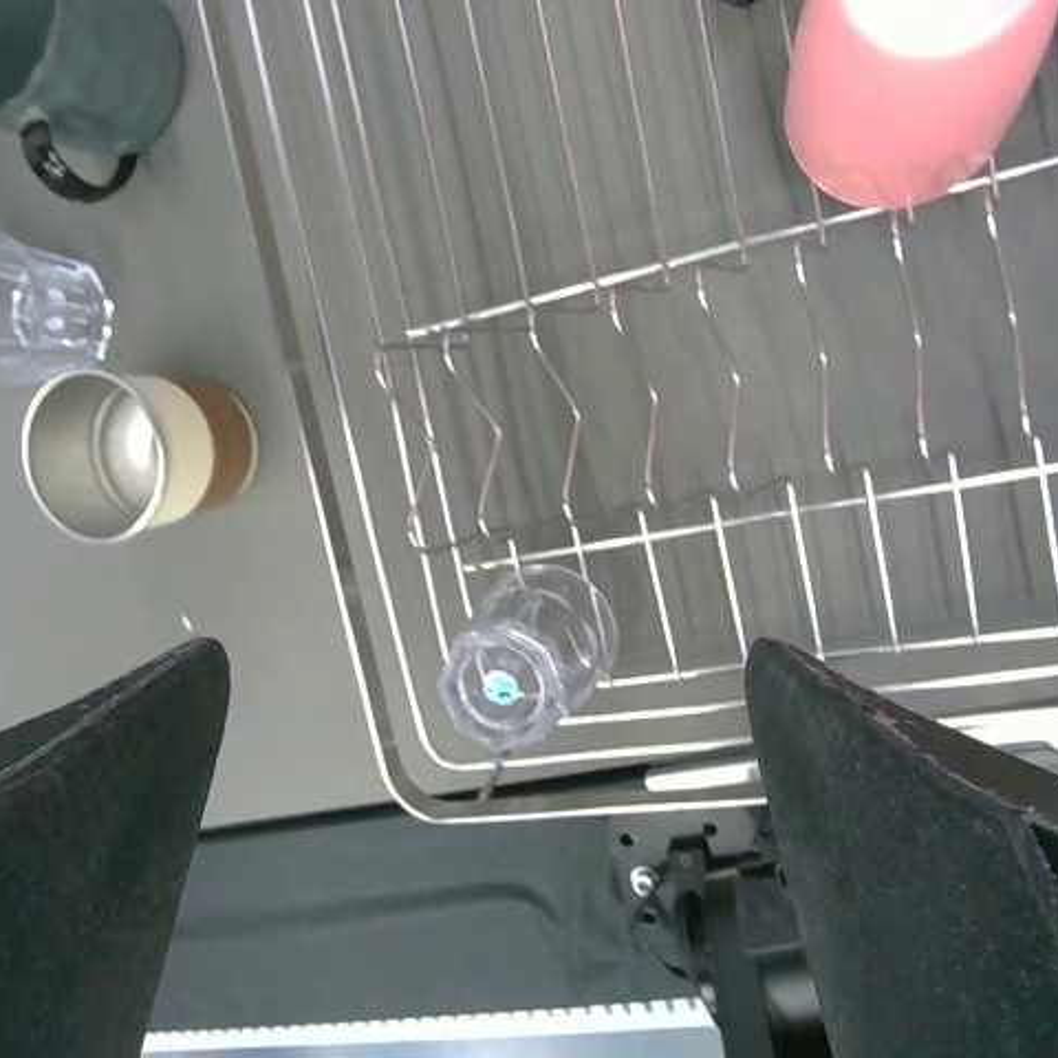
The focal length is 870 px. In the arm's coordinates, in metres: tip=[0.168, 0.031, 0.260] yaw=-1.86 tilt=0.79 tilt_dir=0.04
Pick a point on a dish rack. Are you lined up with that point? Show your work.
Dish rack: pixel (891, 441)
Going straight down, the gripper lands at: (665, 512)
Offset right in the image ≈ 0.092 m
Offset up in the image ≈ 0.034 m
Image right, in the arm's axes = (cos(yaw), sin(yaw)) = (cos(-1.86), sin(-1.86)) = (-0.285, -0.958)
Image up, in the arm's axes = (-sin(yaw), cos(yaw)) = (0.958, -0.285)
Move = offset right × image right + offset up × image up = 0.092 × (-0.285, -0.958) + 0.034 × (0.958, -0.285) = (0.006, -0.098) m
Target = tip + move = (0.168, 0.031) + (0.006, -0.098) = (0.174, -0.067) m
Distance to move = √(0.006² + (-0.098)²) = 0.098 m
Lined up (within 0.02 m)? 0.098 ≥ 0.02, so no
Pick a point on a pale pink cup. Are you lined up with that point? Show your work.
Pale pink cup: pixel (907, 89)
Going straight down, the gripper lands at: (665, 512)
Offset right in the image ≈ 0.075 m
Offset up in the image ≈ 0.132 m
Image right, in the arm's axes = (cos(yaw), sin(yaw)) = (cos(-1.86), sin(-1.86)) = (-0.285, -0.958)
Image up, in the arm's axes = (-sin(yaw), cos(yaw)) = (0.958, -0.285)
Move = offset right × image right + offset up × image up = 0.075 × (-0.285, -0.958) + 0.132 × (0.958, -0.285) = (0.105, -0.109) m
Target = tip + move = (0.168, 0.031) + (0.105, -0.109) = (0.273, -0.078) m
Distance to move = √(0.105² + (-0.109)²) = 0.151 m
Lined up (within 0.02 m)? 0.151 ≥ 0.02, so no
